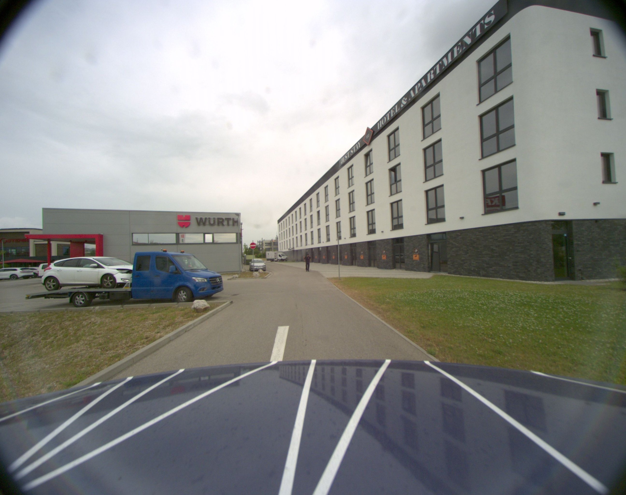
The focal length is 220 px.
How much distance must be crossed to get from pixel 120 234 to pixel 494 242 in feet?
97.8

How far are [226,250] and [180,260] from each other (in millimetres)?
14667

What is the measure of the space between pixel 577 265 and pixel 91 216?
114ft

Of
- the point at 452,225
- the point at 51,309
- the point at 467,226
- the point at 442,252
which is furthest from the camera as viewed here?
the point at 442,252

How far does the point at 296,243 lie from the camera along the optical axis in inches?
2212

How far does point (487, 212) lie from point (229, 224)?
22343mm

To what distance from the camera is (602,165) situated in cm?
1118

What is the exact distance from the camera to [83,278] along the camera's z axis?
9388 mm

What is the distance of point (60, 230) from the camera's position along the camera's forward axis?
64.6 feet

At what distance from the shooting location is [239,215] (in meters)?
20.4

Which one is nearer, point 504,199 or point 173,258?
point 173,258

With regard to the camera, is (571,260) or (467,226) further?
(467,226)

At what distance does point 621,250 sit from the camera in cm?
1078

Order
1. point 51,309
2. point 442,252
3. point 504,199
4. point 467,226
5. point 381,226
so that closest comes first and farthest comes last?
point 51,309 → point 504,199 → point 467,226 → point 442,252 → point 381,226

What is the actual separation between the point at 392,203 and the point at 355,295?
43.3ft

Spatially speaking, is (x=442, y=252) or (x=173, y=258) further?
(x=442, y=252)

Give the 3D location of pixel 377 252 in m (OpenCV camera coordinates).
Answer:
(6.43, 0.29, 22.39)

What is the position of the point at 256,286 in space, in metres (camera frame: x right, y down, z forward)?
(-3.69, 2.34, 14.02)

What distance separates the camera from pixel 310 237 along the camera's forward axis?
146ft

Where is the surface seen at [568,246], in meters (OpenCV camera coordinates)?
(12.16, -0.15, 10.53)

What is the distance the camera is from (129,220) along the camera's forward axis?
69.8ft

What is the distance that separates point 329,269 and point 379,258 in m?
5.58

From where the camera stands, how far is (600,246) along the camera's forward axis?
1058cm
